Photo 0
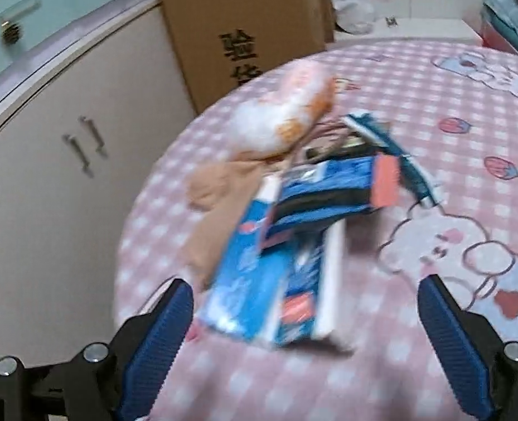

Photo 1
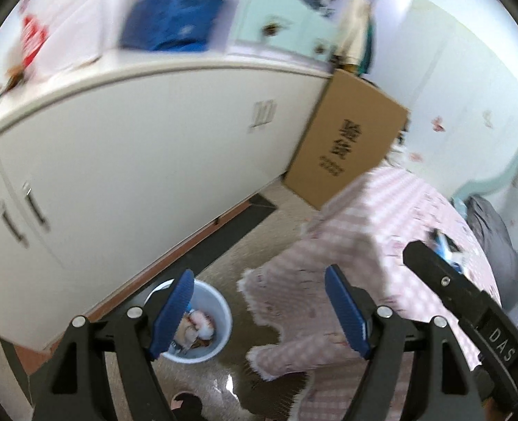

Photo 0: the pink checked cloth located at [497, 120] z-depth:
26.5 centimeters
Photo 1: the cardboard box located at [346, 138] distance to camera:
102.4 centimeters
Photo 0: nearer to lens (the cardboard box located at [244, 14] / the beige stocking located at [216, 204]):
the beige stocking
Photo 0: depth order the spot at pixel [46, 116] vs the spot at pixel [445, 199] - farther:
the spot at pixel [46, 116]
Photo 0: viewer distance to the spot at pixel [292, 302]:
16.7 centimeters
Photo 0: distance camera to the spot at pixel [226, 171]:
26.8 centimeters
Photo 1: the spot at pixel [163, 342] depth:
6.7 centimeters
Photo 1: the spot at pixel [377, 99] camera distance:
81.8 centimeters
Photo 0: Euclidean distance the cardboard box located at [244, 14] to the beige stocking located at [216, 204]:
85.6 centimeters
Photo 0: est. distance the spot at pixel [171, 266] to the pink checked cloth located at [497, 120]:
32.0 centimeters
